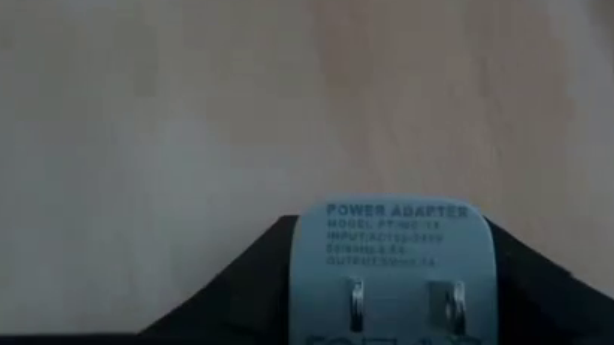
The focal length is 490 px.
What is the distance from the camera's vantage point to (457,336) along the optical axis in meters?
0.073

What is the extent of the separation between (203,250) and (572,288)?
0.081 metres

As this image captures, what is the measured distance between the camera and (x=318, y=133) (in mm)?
129

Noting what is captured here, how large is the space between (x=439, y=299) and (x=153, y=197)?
76mm

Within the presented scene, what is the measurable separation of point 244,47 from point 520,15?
8.5 cm

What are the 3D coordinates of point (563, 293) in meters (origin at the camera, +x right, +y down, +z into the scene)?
(0.036, 0.017, 0.067)

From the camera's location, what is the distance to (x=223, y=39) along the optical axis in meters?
0.134

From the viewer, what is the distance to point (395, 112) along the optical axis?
13.2 cm

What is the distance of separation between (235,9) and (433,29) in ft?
0.191

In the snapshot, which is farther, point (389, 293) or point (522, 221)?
point (522, 221)

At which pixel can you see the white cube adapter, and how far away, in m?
(393, 297), 0.075 m

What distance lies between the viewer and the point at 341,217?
0.080 m

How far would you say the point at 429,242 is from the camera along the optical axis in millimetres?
77

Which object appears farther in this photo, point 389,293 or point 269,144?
point 269,144

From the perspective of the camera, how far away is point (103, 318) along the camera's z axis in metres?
0.113

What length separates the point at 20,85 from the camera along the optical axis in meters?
0.127

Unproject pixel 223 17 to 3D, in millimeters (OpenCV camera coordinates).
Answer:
(-24, -44, 136)

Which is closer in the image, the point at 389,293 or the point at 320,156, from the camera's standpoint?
the point at 389,293
